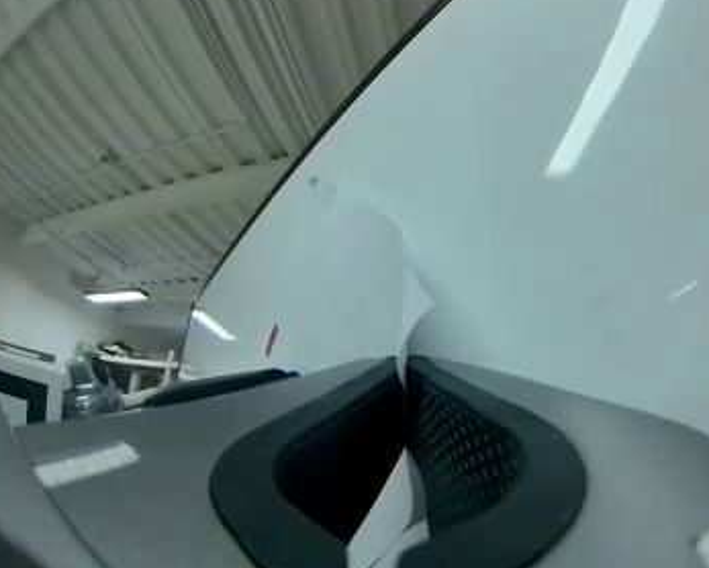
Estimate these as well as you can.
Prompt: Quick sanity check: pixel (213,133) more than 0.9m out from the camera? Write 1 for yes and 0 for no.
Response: 1

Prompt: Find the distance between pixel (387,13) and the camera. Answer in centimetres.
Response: 104.9cm.

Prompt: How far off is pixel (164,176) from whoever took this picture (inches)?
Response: 84.5in.

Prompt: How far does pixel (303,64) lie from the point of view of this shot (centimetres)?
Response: 131.5cm.

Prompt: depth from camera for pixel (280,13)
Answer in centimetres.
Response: 106.9cm.

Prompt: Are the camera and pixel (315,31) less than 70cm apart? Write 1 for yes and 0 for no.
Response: 0

